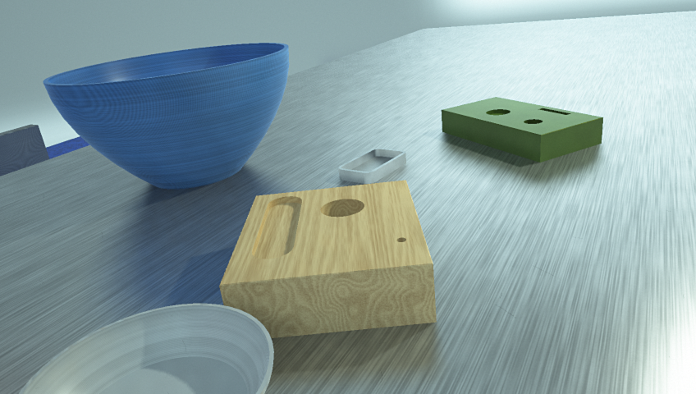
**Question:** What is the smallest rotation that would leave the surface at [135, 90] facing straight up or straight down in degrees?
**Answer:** 84

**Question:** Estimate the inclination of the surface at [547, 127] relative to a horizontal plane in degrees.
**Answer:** 0

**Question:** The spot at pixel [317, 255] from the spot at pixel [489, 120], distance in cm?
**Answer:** 32.4

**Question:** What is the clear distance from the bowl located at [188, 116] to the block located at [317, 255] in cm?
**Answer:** 11.1

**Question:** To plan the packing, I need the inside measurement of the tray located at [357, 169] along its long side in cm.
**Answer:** 6.3

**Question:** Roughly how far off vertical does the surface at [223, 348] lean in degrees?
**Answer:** 39

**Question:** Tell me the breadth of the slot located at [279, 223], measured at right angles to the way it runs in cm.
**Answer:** 2.5

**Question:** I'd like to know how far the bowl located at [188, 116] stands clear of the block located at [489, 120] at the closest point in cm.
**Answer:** 18.3

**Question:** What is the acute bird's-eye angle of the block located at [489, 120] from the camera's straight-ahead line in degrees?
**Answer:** 24

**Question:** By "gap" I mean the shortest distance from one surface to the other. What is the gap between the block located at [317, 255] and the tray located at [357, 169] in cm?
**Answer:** 9.5

